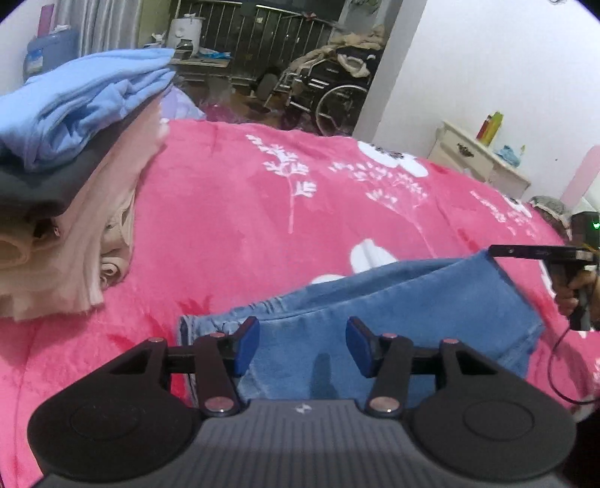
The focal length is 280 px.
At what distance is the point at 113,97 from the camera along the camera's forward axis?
12.0 centimetres

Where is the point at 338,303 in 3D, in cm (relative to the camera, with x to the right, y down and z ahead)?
(2.9, 3.8, 22.6)

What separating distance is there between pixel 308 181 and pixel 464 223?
0.335 m

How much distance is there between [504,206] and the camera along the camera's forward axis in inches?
27.48

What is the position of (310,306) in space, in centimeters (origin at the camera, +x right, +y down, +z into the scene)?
(0.6, 3.9, 21.8)

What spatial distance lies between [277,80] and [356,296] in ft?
6.703

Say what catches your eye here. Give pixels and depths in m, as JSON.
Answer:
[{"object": "white nightstand", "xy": [480, 161], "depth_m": 1.236}, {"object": "pink floral blanket", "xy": [262, 210], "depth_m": 0.335}, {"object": "wheelchair", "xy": [330, 90], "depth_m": 1.688}]

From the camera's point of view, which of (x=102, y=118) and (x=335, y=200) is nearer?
(x=102, y=118)

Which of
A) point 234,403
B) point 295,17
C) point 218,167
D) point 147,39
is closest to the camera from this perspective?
point 234,403

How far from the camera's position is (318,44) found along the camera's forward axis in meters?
2.320

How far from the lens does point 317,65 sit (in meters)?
1.620

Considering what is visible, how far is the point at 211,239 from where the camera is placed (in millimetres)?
278

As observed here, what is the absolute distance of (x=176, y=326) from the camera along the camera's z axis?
19.4 centimetres

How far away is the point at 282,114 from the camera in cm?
193.7

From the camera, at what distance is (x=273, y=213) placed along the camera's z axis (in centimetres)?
33.6

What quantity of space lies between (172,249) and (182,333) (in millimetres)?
100

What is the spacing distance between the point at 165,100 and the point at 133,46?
27.82 inches

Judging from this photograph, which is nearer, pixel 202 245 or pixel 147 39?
pixel 202 245
